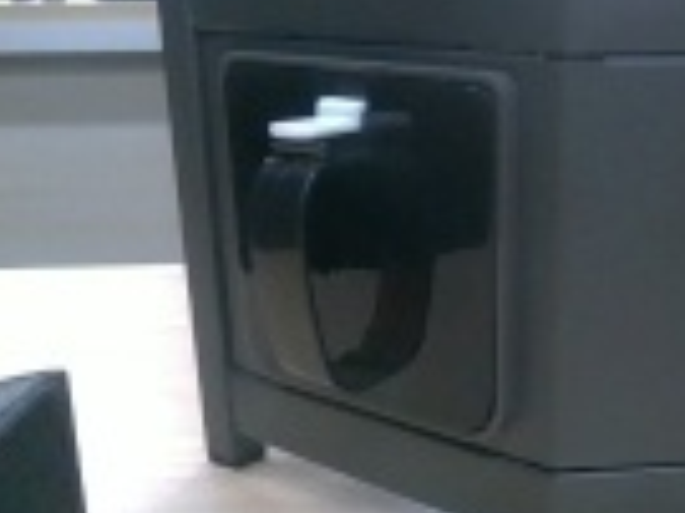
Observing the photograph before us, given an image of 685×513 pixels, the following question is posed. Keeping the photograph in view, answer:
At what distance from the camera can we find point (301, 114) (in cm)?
24.8

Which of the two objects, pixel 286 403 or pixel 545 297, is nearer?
pixel 545 297

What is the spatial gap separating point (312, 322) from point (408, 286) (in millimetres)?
24

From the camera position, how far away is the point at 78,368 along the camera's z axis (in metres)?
0.407

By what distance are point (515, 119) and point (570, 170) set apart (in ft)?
0.048

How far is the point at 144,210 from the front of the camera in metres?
1.666

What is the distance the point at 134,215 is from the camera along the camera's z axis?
1.666 metres

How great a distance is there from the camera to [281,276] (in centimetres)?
21.8

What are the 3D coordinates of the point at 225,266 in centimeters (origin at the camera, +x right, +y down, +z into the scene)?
(-2.8, 0.3, 28.0)

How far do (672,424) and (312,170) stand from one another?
0.088 m

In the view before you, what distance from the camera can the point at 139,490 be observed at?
0.299m

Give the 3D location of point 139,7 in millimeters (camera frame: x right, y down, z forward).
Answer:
(-269, -336, 1589)

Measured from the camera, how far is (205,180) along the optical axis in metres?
0.275

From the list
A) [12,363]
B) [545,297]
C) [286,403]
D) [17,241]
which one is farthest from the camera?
[17,241]

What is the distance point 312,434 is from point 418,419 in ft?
0.129

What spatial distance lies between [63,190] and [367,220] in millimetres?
1481

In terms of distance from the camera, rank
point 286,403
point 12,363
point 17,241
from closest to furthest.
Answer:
point 286,403
point 12,363
point 17,241

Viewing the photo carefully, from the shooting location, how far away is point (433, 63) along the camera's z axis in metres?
0.218

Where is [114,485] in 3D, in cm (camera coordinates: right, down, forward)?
(-6.0, 6.1, 30.2)

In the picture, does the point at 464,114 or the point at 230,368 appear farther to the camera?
the point at 230,368

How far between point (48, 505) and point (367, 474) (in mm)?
170

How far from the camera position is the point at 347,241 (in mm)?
219

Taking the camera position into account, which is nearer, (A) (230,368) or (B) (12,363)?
(A) (230,368)
